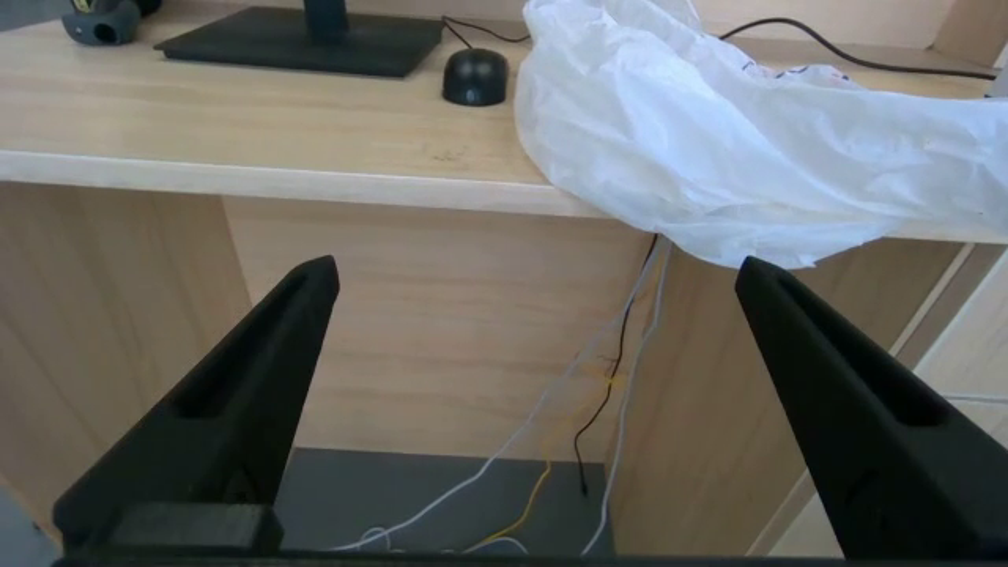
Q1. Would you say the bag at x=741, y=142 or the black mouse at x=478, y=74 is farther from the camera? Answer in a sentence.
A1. Given the bag at x=741, y=142 and the black mouse at x=478, y=74, the farther one from the lens is the black mouse.

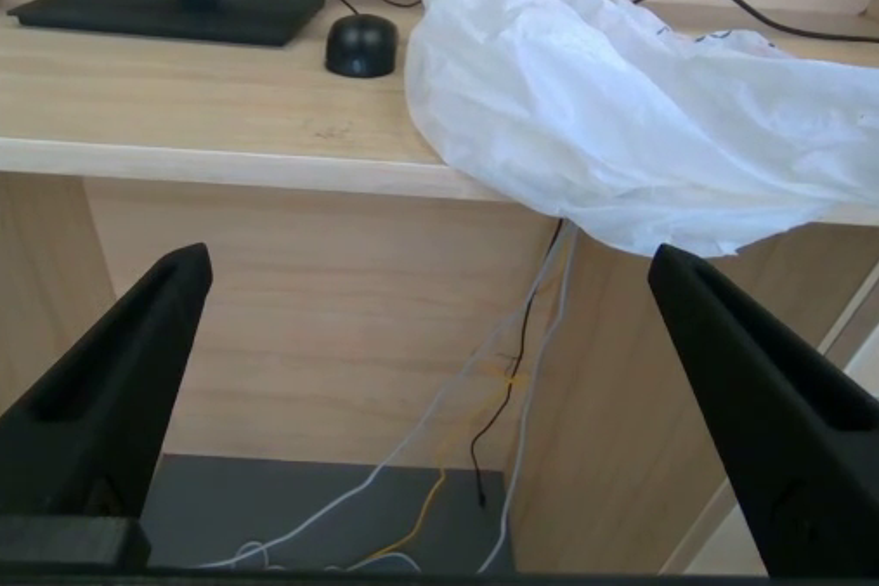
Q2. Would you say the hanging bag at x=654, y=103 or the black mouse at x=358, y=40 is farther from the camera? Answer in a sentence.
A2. Given the hanging bag at x=654, y=103 and the black mouse at x=358, y=40, the farther one from the lens is the black mouse.

